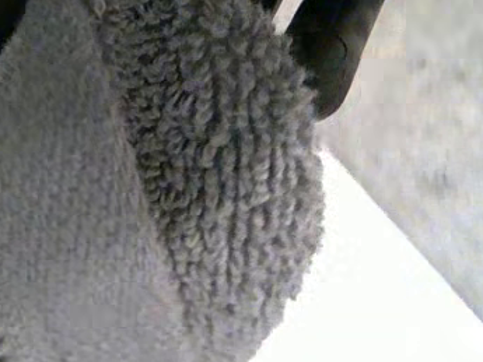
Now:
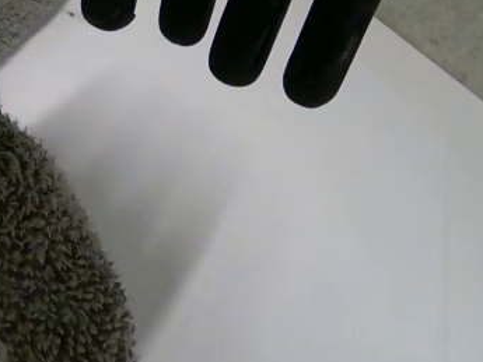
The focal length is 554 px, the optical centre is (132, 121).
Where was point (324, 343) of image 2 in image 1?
out of view
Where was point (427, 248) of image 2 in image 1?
out of view
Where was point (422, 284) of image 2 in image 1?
out of view
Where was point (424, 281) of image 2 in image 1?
out of view
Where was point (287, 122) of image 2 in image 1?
out of view
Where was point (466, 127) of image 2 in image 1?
out of view
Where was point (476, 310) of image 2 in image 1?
out of view
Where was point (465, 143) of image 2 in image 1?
out of view
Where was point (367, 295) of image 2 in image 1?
out of view
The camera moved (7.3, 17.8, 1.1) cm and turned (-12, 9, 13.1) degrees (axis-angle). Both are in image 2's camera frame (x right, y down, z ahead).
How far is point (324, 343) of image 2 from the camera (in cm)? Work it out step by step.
In image 1: out of view, so can't triangulate
Estimated depth ≈ 24.6 cm
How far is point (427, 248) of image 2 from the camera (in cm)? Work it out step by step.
In image 1: out of view, so can't triangulate
Estimated depth ≈ 34.4 cm
